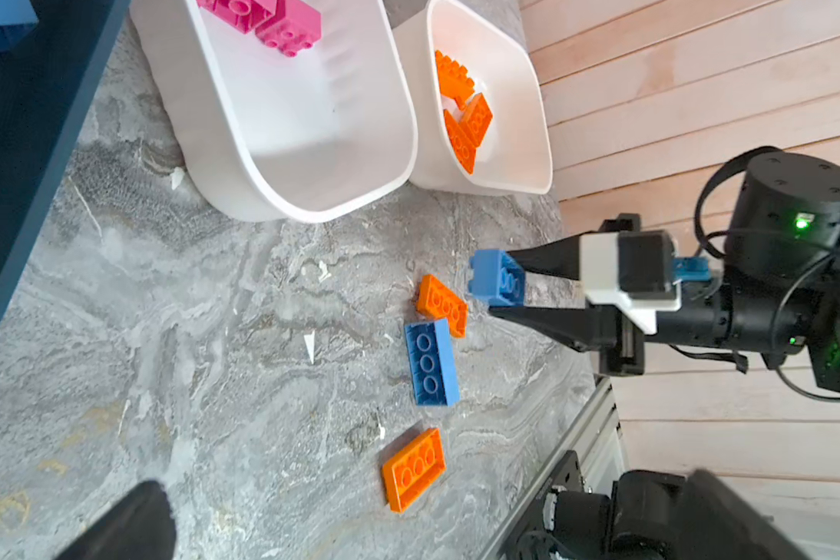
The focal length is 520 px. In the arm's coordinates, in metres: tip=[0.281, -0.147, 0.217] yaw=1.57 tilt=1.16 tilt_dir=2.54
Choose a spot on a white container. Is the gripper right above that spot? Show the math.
White container: at (296, 134)
Going straight down, the gripper lands at: (11, 474)
Gap right in the picture ≈ 0.119 m
Gap up in the picture ≈ 0.198 m
Picture right, in the arm's axes = (cos(yaw), sin(yaw)) = (cos(1.57), sin(1.57)) = (0.001, 1.000)
Picture up, in the arm's axes = (-sin(yaw), cos(yaw)) = (-1.000, 0.001)
Move = gap right × picture right + gap up × picture up = 0.119 × (0.001, 1.000) + 0.198 × (-1.000, 0.001) = (-0.198, 0.119) m
Target = tip + move = (0.281, -0.147) + (-0.198, 0.119) = (0.083, -0.028) m
Length of the move = √((-0.198)² + 0.119²) = 0.231 m
Lined up (within 0.02 m)? 0.231 ≥ 0.02, so no
